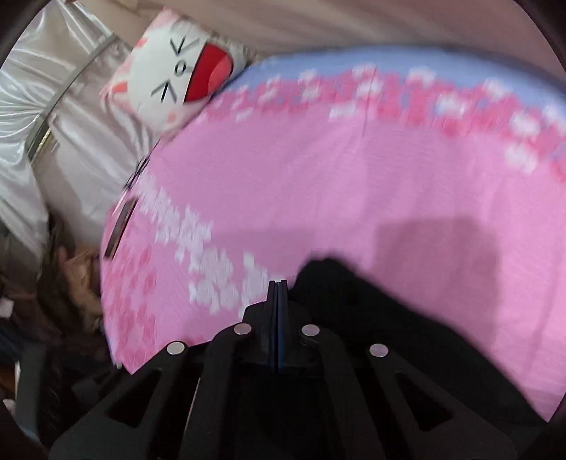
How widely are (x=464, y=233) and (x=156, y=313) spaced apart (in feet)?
0.897

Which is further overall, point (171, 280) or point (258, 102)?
point (258, 102)

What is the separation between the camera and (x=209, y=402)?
1.66 inches

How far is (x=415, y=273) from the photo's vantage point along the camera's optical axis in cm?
10.0

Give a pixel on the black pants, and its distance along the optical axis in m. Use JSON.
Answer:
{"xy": [371, 311], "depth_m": 0.102}

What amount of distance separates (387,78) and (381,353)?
0.874 ft

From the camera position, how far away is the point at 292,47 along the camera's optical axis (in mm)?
317

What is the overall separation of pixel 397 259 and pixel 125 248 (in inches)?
17.52

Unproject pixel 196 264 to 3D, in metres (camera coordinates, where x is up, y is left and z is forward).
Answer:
(-0.027, 0.080, 0.187)

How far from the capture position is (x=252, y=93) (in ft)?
1.119

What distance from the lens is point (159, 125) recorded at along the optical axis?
0.458 meters

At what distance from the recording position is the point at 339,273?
121 mm

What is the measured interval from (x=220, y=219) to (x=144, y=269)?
158mm

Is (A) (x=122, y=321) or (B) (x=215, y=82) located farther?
(B) (x=215, y=82)

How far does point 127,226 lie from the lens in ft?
1.265

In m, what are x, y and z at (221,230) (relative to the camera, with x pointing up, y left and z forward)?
(0.004, 0.057, 0.190)

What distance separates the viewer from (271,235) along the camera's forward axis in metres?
0.158

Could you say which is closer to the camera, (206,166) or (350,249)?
(350,249)
